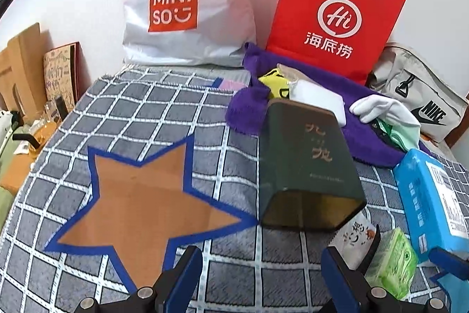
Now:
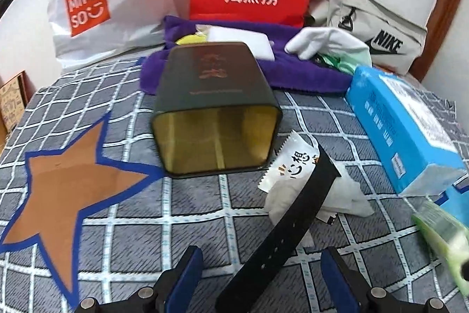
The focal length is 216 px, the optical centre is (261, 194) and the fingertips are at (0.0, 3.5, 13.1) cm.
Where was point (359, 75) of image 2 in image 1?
[411, 158]
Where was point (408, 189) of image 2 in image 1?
[425, 262]
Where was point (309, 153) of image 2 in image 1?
[364, 225]
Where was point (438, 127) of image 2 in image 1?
[460, 215]
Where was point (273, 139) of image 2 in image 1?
[349, 216]
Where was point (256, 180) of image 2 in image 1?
[326, 241]
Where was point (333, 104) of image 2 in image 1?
[383, 176]
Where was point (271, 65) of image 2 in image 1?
[346, 135]
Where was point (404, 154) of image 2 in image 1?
[429, 236]
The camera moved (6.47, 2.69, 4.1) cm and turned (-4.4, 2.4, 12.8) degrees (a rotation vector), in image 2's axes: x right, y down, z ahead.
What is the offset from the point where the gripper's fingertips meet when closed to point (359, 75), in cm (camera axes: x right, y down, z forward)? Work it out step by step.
In image 1: (411, 158)
Lens distortion: too large to triangulate
Estimated depth ≈ 20.9 cm
Right of the camera ≈ 11.6 cm
Down from the camera ≈ -14.1 cm
Offset = (right, down, depth) - fingertips = (11.6, -14.1, 20.9) - (0.0, 3.5, 13.1) = (11.6, -17.6, 7.8) cm
Between the fingers? no
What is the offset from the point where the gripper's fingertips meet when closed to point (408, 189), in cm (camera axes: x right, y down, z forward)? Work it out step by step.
In image 1: (425, 262)
Lens distortion: too large to triangulate
Estimated depth ≈ 16.8 cm
Right of the camera ≈ 13.8 cm
Down from the camera ≈ -0.5 cm
Offset = (right, down, depth) - fingertips = (13.8, -0.5, 16.8) - (0.0, 3.5, 13.1) = (13.8, -4.0, 3.7) cm
Between the fingers? no
